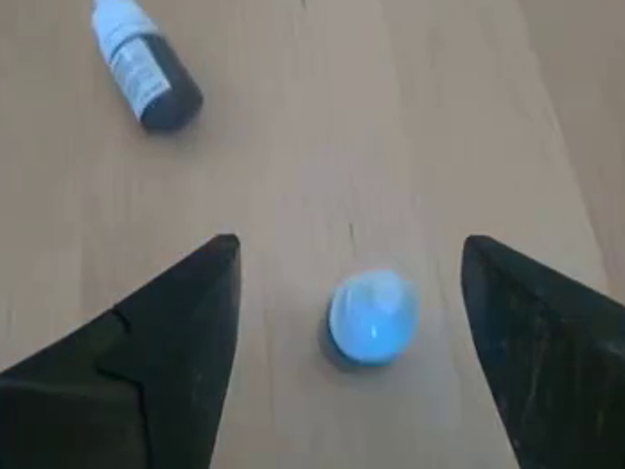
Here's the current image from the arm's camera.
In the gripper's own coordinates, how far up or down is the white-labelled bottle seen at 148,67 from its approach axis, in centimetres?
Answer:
It's 2.6 cm up in the gripper's frame.
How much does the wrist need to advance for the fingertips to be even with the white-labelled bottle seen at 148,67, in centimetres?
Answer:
6.2 cm from the fingertips.
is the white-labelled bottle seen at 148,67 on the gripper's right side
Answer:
no
